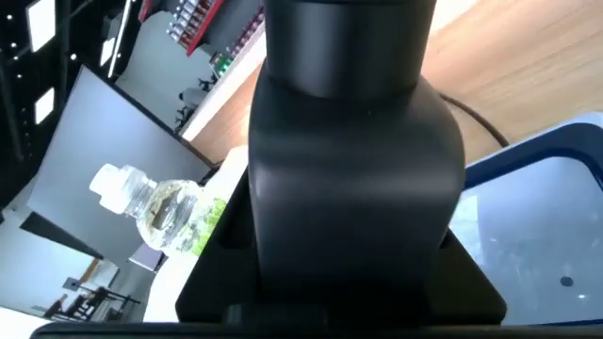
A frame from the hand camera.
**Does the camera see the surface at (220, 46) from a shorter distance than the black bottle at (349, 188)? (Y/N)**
N

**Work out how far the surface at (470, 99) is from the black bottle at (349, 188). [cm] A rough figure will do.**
30 cm

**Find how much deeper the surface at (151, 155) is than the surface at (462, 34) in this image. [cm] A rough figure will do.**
28 cm

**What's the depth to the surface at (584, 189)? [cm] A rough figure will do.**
12 cm

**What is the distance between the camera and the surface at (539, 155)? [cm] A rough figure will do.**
15 cm

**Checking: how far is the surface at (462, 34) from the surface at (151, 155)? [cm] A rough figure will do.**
58 cm

